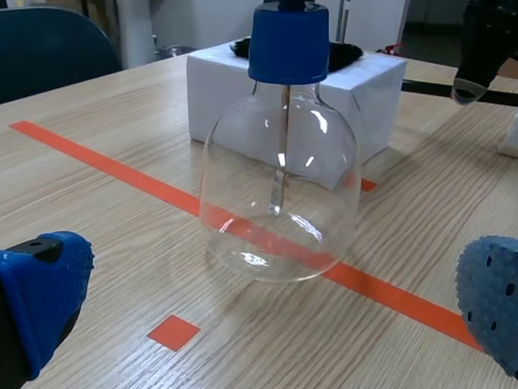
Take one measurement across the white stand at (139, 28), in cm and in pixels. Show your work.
Actual span ≈ 15.1 cm
Opposite edges: (119, 30), (151, 27)
Span in pixels = √((151 − 119)² + (30 − 27)²) = 32 px
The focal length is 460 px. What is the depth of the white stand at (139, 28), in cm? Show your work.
Depth = focal length × actual span / span in pixels = 460 × 15.1 / 32 = 217.1 cm
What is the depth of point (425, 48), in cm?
341.2
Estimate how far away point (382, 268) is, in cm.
28.5
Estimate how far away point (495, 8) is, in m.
0.347
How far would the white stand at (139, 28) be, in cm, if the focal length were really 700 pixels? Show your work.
Depth = focal length × actual span / span in pixels = 700 × 15.1 / 32 = 330.3 cm
